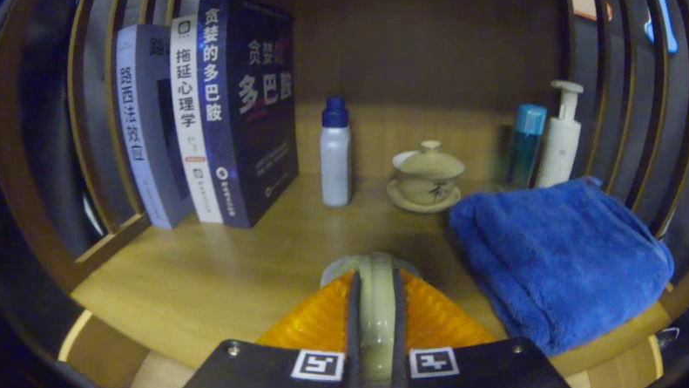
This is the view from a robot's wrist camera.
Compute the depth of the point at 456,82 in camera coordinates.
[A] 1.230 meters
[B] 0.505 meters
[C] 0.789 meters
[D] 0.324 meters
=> D
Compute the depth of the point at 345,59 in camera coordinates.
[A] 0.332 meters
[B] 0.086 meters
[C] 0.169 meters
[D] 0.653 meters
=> A
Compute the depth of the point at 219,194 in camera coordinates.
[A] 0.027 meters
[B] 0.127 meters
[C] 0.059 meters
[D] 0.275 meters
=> D
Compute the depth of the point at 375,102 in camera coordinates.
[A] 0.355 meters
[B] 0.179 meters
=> A
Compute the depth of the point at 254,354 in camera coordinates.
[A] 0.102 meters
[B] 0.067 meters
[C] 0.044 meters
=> B
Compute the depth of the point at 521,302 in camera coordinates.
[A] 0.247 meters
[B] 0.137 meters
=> B
